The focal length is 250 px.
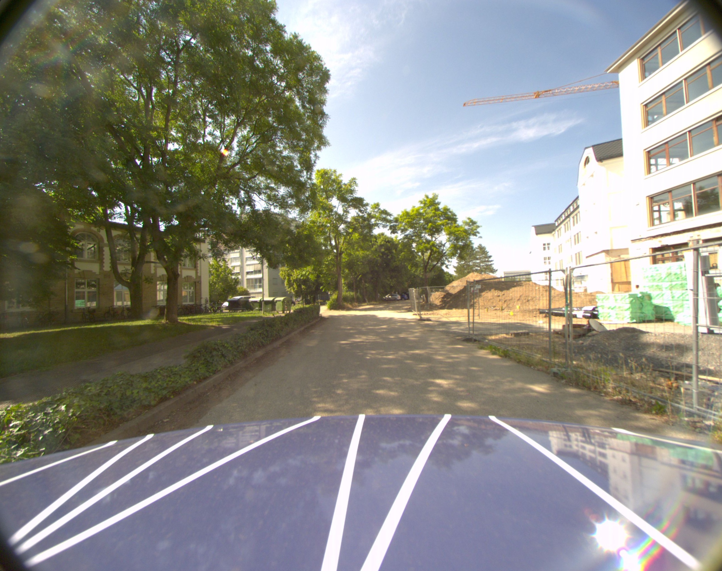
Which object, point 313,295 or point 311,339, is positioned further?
point 313,295

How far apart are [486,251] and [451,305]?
63.5m

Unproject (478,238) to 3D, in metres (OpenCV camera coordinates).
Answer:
(11.13, -4.73, 24.25)

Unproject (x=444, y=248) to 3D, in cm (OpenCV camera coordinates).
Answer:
(805, -386, 2487)

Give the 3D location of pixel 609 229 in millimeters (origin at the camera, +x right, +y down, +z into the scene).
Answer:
(30127, -7187, 30878)

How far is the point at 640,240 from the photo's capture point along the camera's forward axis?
69.1 feet

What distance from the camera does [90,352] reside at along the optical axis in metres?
7.30

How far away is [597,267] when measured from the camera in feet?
111

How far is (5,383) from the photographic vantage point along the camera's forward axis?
16.4 ft

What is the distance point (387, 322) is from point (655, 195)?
24.0m

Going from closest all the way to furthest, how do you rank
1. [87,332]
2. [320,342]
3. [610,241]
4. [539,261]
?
1. [320,342]
2. [87,332]
3. [610,241]
4. [539,261]

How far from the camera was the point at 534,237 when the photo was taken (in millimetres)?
75430

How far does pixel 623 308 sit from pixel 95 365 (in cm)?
1924

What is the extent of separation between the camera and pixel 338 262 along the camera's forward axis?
2606 centimetres

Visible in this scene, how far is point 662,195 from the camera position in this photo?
795 inches

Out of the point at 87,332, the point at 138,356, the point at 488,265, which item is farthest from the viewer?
the point at 488,265

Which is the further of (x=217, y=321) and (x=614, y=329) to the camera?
(x=217, y=321)

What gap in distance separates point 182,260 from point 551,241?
8619 cm

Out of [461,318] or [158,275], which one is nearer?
[461,318]

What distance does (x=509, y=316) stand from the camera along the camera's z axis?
15934 mm

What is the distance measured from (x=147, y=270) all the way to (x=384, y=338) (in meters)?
23.2

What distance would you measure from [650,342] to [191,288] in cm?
3145

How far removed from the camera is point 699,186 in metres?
18.3
